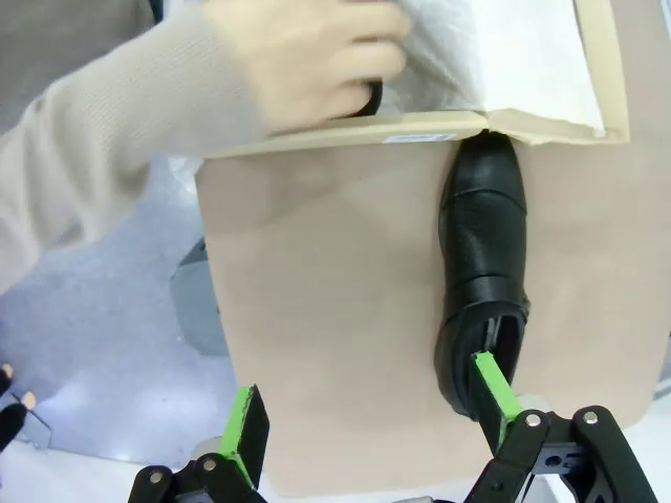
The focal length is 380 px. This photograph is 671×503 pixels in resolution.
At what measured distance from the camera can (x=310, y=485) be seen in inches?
18.00

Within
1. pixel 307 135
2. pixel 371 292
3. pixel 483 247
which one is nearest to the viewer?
pixel 307 135

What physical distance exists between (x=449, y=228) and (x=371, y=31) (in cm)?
19.6

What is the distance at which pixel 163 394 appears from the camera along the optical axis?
1.409 metres

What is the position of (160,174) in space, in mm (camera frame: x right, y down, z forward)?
(-626, -334, 1168)

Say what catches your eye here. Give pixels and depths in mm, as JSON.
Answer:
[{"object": "loose shoe", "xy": [482, 263], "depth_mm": 304}]

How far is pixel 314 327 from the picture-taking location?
1.278ft

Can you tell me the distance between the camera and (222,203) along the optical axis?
13.93 inches

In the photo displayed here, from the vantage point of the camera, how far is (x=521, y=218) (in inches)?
12.89

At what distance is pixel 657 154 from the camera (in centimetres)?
33.2

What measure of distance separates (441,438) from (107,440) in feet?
5.903

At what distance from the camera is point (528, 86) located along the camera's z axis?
23.5cm

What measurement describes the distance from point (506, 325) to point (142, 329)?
1.389 metres

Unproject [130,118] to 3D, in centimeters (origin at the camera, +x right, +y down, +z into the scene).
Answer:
(-10.1, -7.3, 15.0)

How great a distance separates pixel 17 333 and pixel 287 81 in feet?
6.533

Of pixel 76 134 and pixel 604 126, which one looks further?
pixel 604 126

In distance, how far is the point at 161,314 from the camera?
1.309 metres

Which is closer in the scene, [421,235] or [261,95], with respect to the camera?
[261,95]
